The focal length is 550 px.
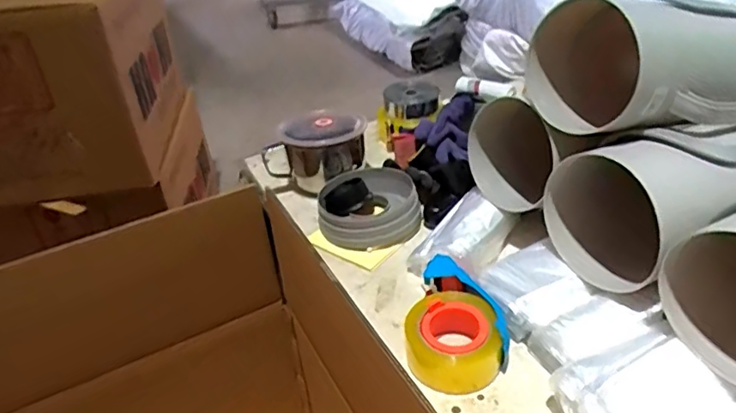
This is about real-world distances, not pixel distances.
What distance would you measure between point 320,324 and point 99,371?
432mm

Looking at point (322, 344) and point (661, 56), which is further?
point (322, 344)

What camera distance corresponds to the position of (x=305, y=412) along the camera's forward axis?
1126 mm

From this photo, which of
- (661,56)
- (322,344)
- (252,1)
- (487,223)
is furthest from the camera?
(252,1)

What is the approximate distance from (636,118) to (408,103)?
1.514ft

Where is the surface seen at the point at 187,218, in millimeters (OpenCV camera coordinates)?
(-252, 16, 769)

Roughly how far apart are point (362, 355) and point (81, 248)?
15.92 inches

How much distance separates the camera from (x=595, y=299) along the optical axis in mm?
623

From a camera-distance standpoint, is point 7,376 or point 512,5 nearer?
point 7,376

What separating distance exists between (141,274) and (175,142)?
22.46 inches

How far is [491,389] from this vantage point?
1.941 ft

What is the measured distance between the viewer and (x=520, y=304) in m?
0.608

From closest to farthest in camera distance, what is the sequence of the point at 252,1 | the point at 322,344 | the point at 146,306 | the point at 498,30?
1. the point at 322,344
2. the point at 146,306
3. the point at 498,30
4. the point at 252,1

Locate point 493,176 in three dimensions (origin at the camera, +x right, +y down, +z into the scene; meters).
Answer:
(0.181, -0.043, 0.791)

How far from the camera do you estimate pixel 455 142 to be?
931mm

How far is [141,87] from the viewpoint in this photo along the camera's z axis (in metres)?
1.077

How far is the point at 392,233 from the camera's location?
30.83 inches

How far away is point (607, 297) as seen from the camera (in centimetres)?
62.5

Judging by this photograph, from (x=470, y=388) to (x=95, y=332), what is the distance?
554 mm

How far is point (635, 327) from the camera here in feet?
1.927

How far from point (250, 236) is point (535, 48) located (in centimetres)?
47.9

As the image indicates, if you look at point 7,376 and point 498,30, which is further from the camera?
point 498,30

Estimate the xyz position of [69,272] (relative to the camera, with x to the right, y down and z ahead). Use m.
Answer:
(-0.389, 0.085, 0.718)
